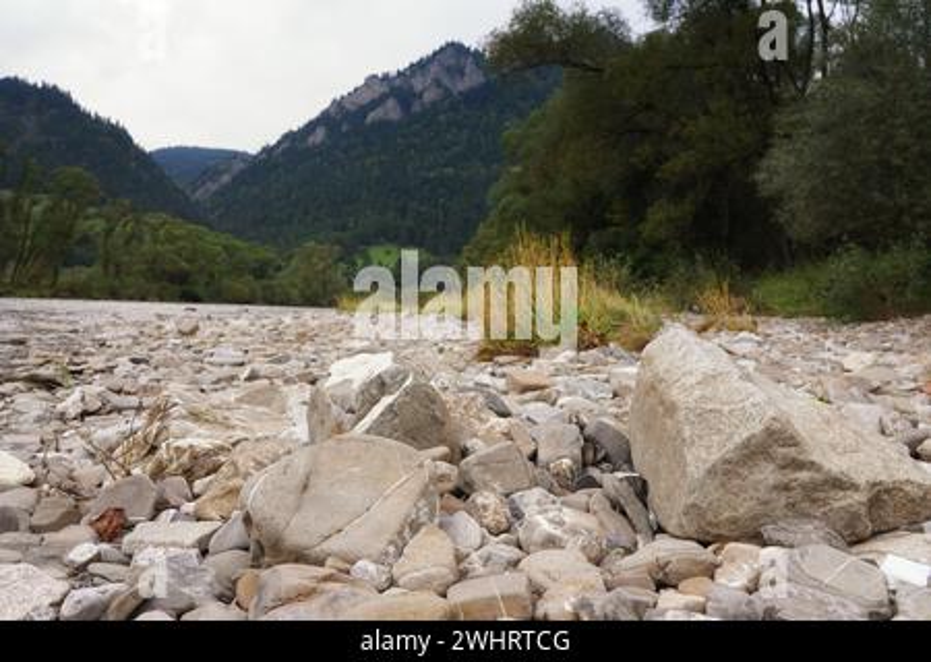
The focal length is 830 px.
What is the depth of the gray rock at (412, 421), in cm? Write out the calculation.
Opposite edges: (353, 426), (460, 454)
Actual size ≈ 36.3 cm
Size in pixels = √((460 - 353)² + (454 - 426)²) = 111 px
Depth = focal length · actual size / size in pixels = 830 · 36.3 / 111 = 271.4 cm
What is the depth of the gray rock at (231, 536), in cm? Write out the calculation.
Opposite edges: (235, 512), (235, 550)
Actual size ≈ 10.0 cm
Size in pixels = 550 - 512 = 38 px
Depth = focal length · actual size / size in pixels = 830 · 10.0 / 38 = 218.4 cm
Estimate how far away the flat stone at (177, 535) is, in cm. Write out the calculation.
Opposite edges: (123, 538), (217, 530)
Actual size ≈ 25.6 cm
Size in pixels = √((217 - 123)² + (538 - 530)²) = 94 px
Depth = focal length · actual size / size in pixels = 830 · 25.6 / 94 = 226.0 cm
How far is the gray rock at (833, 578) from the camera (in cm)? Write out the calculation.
Opposite edges: (759, 583), (888, 583)
Actual size ≈ 26.9 cm
Size in pixels = 888 - 759 = 129 px
Depth = focal length · actual size / size in pixels = 830 · 26.9 / 129 = 173.1 cm
